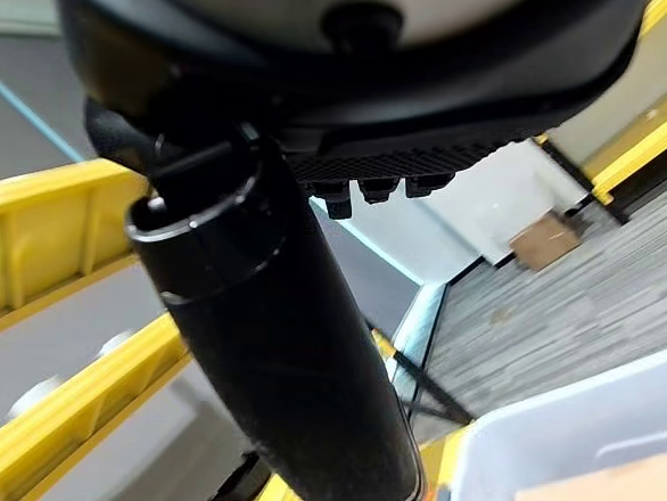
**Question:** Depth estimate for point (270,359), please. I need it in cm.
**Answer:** 6.5 cm

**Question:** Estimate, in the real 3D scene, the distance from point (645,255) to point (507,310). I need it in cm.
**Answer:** 56.7 cm

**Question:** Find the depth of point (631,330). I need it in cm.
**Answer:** 98.6 cm

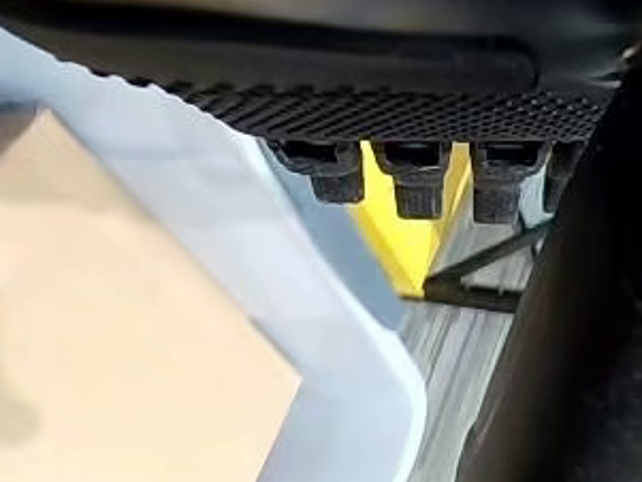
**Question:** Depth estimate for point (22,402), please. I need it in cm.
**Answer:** 31.8 cm

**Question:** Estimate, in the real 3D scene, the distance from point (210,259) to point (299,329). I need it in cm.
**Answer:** 7.8 cm

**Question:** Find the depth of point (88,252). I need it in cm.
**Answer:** 33.3 cm

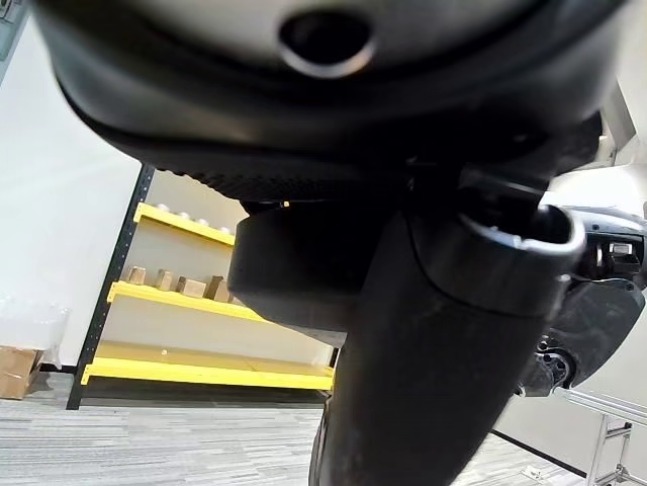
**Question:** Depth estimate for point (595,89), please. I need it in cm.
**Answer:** 4.7 cm

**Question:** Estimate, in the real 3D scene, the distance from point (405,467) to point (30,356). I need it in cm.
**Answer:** 171.3 cm

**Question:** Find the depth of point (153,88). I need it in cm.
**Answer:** 5.0 cm

